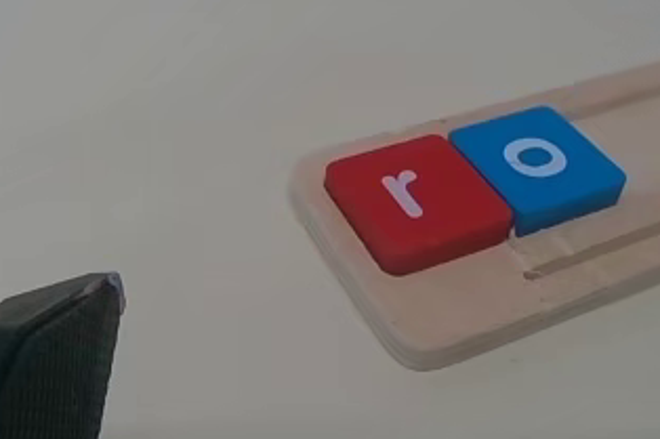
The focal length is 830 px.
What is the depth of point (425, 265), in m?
0.168
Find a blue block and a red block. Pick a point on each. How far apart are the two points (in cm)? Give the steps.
Blue block: pixel (532, 156), depth: about 18.7 cm
Red block: pixel (415, 200), depth: about 17.5 cm
Gap across the image: about 3.0 cm
Depth gap = 18.7 - 17.5 = 1.2 cm
Total distance = sqrt(gap across the image^2 + depth gap^2) = sqrt(3.0^2 + 1.2^2) = 3.2 cm
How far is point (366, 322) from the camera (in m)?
0.163
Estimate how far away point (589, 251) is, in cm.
17.6
